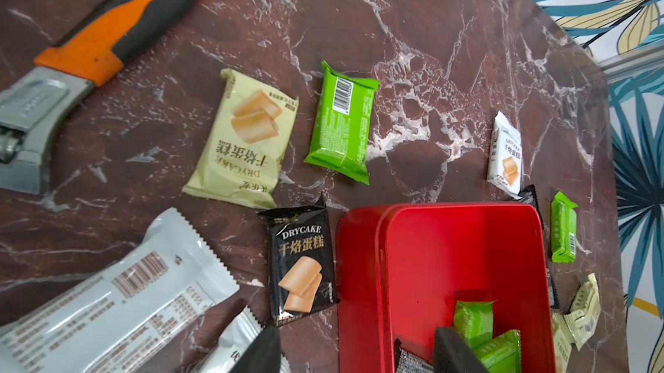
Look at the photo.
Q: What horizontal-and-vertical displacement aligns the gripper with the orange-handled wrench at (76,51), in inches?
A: I'd say 5.4 inches left and 2.9 inches up.
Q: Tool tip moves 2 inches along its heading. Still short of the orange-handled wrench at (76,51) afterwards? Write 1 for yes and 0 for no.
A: 1
